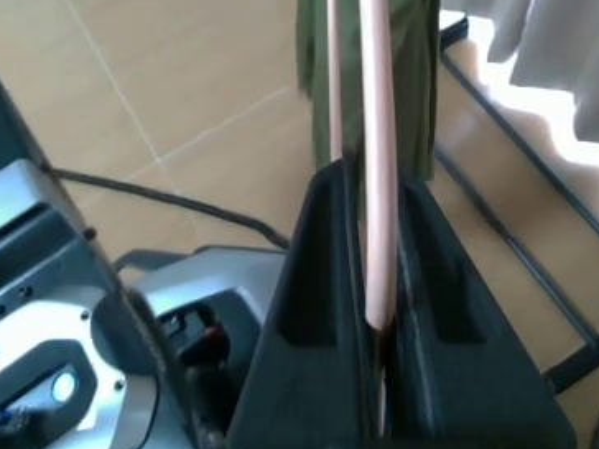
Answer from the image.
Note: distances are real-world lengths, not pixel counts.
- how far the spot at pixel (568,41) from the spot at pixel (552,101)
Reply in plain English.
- The distance is about 15.2 cm.
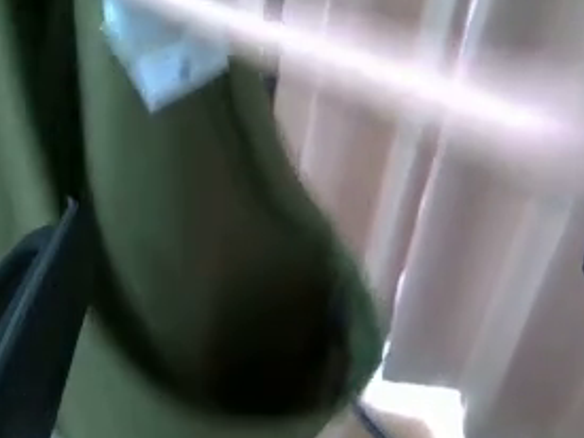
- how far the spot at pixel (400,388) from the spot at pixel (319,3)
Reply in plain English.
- The distance is about 62.3 cm.
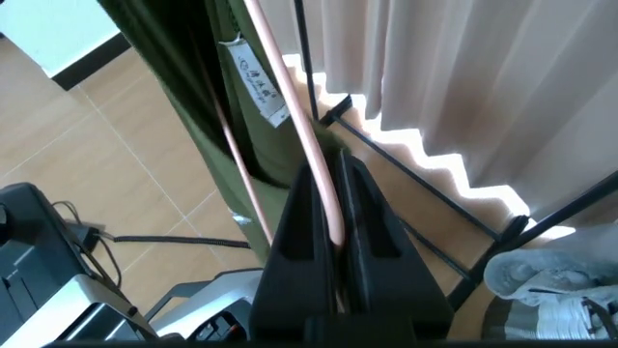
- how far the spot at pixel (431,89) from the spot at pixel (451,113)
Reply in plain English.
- The distance is about 8.9 cm.
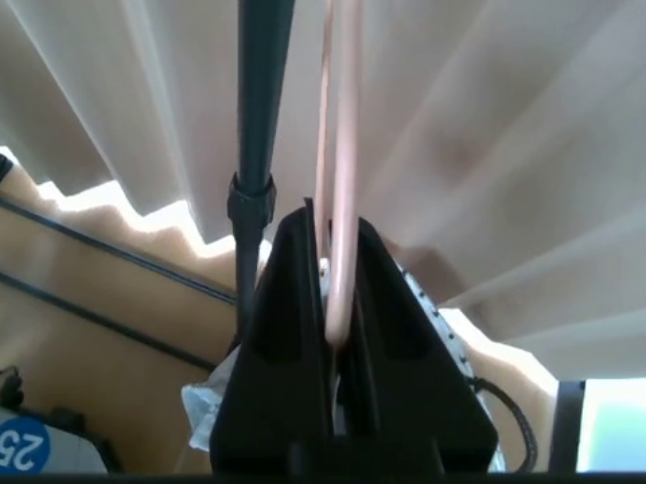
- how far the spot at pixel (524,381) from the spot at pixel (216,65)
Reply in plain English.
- The distance is about 99.4 cm.
